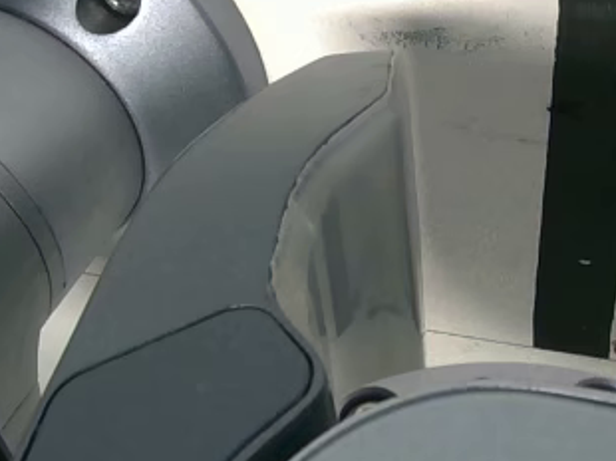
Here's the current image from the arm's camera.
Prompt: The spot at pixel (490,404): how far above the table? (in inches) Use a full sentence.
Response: Measured up from the table, the spot at pixel (490,404) is at 4.1 inches.

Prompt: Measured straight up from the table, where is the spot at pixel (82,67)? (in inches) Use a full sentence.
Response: Measured up from the table, the spot at pixel (82,67) is at 0.9 inches.

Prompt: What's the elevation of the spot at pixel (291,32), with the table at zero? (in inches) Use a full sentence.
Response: The spot at pixel (291,32) is 0.0 inches above the table.

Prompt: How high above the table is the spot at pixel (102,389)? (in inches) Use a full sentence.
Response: Relative to the table, the height of the spot at pixel (102,389) is 4.2 inches.

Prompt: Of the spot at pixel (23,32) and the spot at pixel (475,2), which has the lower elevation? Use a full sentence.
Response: Of the spot at pixel (23,32) and the spot at pixel (475,2), the spot at pixel (475,2) is lower.

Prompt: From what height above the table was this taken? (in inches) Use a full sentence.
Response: The lens's height over the table is 5.6 inches.

